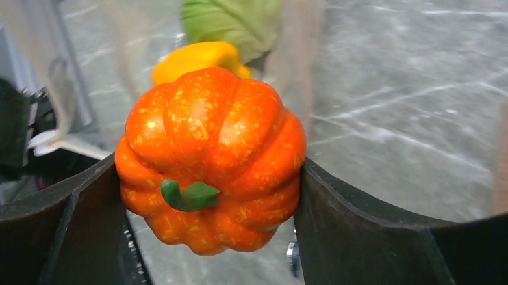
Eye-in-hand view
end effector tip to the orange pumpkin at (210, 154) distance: 49 mm
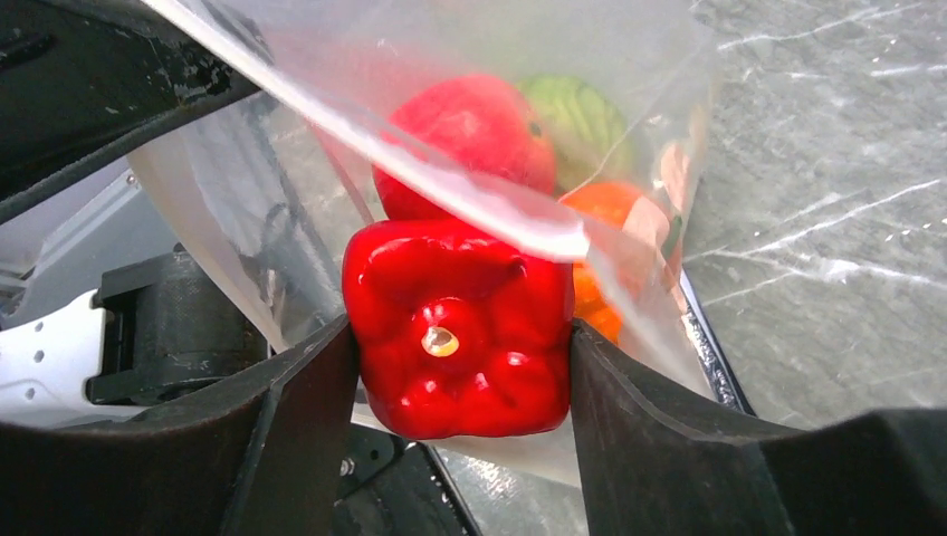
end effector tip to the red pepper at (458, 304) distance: 32 mm
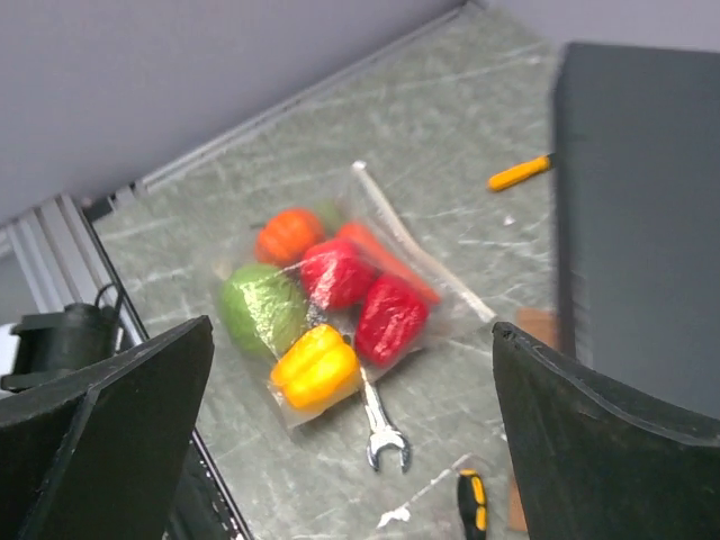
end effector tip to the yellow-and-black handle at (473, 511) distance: 373 mm
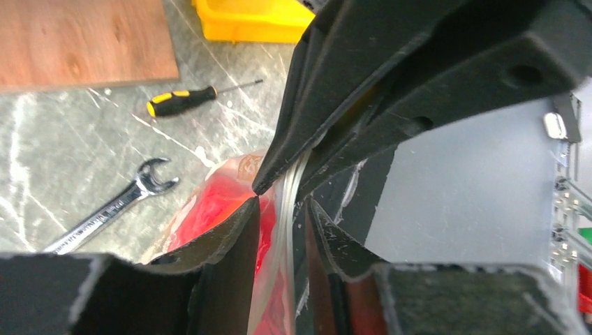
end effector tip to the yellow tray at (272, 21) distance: 325 mm
